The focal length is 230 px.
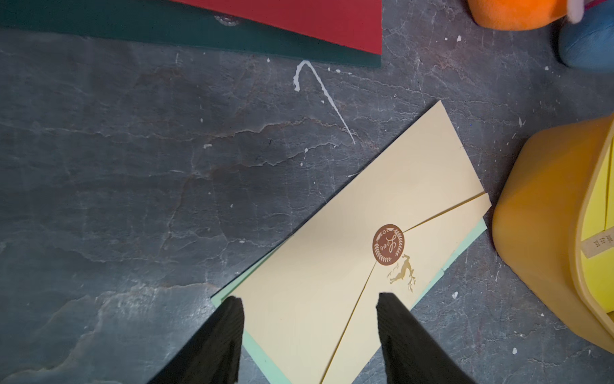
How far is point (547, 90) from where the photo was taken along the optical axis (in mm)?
243

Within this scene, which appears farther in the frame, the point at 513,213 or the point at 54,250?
the point at 513,213

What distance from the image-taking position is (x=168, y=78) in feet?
0.422

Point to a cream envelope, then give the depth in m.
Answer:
(354, 241), 0.172 m

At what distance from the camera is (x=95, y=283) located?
4.85 inches

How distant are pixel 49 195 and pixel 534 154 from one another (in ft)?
1.155

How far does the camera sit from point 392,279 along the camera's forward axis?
185 mm

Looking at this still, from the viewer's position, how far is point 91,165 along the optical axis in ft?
0.393

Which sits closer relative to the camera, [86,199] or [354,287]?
[86,199]

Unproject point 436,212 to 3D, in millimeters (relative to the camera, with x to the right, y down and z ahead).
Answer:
(113, 16, 196)

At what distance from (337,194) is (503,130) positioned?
0.192 meters

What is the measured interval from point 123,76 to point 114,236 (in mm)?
81

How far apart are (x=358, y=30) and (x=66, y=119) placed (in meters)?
0.180

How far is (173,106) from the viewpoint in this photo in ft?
0.427

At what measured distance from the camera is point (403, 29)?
179 millimetres

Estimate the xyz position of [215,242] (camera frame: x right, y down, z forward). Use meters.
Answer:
(-0.056, 0.028, 0.141)

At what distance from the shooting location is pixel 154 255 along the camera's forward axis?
5.16 inches

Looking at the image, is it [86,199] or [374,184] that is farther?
[374,184]
